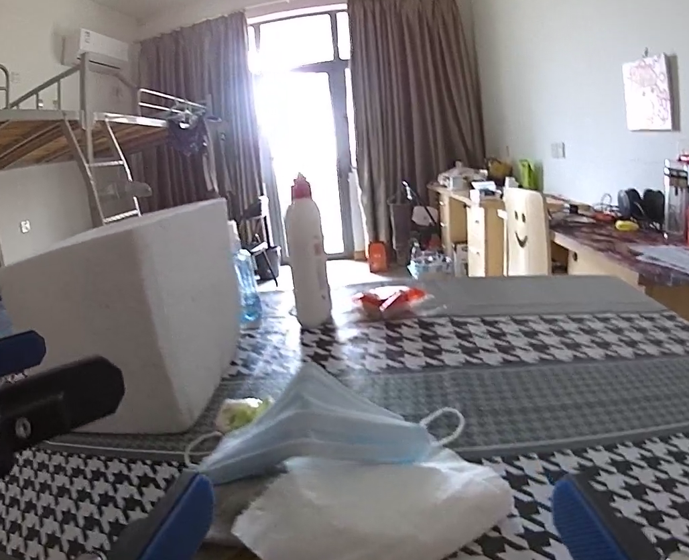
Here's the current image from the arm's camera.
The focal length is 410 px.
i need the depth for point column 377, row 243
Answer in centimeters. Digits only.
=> 357.5
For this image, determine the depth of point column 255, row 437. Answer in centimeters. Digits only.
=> 18.3
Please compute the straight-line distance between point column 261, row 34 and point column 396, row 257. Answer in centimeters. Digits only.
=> 271.1
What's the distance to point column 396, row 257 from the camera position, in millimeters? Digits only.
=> 3584
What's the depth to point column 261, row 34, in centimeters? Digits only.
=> 363.3
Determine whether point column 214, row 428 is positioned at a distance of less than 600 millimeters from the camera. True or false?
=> True.
